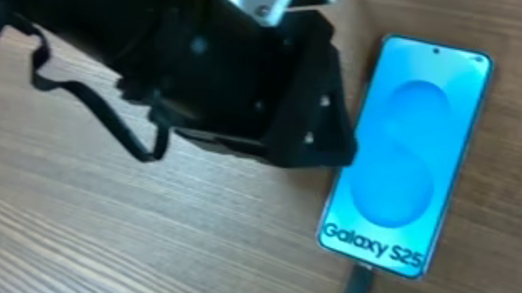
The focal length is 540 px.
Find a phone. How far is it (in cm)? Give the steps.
Location: (387, 202)
Edges: (367, 264), (443, 45)
Size in pixels = √((443 − 367)² + (264 − 45)²) = 232 px
Real size ≈ 14.6 cm
Depth = focal length × real size ÷ size in pixels = 540 × 14.6 ÷ 232 = 34.0 cm
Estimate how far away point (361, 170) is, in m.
0.349
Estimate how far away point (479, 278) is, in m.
0.325
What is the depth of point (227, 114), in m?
0.245
